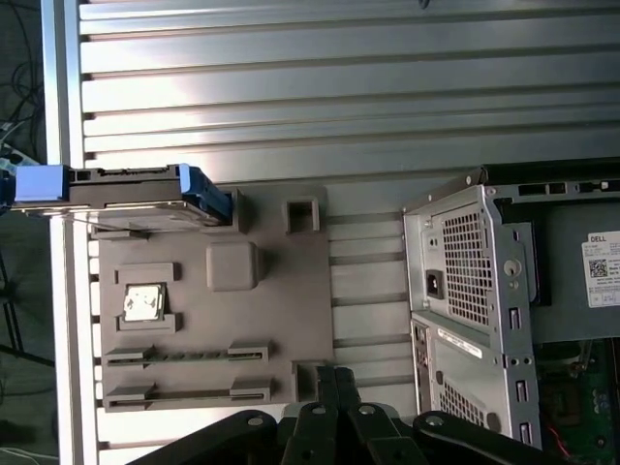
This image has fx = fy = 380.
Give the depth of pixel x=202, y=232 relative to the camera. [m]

Roughly 0.337 metres.

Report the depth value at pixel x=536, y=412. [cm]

Roughly 19.8 centimetres.

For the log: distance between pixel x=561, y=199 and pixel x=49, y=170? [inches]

roughly 11.2 inches

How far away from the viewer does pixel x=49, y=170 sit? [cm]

Maybe 21.3 centimetres.

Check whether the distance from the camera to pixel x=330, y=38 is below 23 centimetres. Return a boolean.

false

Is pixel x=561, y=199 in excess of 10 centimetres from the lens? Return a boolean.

true

